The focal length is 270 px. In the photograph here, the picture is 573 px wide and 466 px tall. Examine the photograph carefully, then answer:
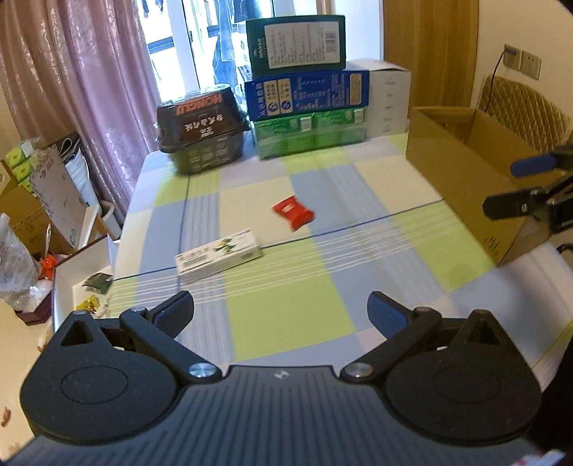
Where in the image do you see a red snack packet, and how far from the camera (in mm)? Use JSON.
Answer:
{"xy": [293, 212], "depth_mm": 442}

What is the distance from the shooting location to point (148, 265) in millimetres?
407

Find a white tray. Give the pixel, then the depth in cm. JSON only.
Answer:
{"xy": [86, 272], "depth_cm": 71.3}

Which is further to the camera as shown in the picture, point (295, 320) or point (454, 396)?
point (295, 320)

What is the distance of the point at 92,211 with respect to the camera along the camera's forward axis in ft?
3.750

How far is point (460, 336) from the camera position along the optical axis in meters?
0.066

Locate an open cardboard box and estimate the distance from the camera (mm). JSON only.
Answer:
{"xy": [462, 169], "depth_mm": 371}

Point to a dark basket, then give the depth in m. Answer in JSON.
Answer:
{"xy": [202, 129], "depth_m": 0.510}

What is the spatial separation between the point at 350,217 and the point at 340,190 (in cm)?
7.8

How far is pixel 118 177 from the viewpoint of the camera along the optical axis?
143.4cm

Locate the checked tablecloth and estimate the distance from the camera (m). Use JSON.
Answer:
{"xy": [287, 315], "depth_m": 0.328}

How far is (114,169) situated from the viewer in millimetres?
1387

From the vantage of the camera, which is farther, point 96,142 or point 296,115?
point 96,142

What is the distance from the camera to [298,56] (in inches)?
17.83

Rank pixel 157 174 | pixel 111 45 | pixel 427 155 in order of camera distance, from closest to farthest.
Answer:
pixel 427 155
pixel 157 174
pixel 111 45

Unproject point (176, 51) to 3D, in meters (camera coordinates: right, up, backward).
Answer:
(-0.638, 1.074, -1.269)

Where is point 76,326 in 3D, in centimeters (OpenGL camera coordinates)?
(-7.2, -3.4, -6.8)

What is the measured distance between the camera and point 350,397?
51 mm

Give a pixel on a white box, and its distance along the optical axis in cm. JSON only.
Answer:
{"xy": [389, 97], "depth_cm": 56.7}

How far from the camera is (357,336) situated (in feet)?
0.972

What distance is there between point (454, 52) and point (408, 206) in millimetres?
777

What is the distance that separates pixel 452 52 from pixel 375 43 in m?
0.343

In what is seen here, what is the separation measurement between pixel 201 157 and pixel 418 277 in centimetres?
48.6
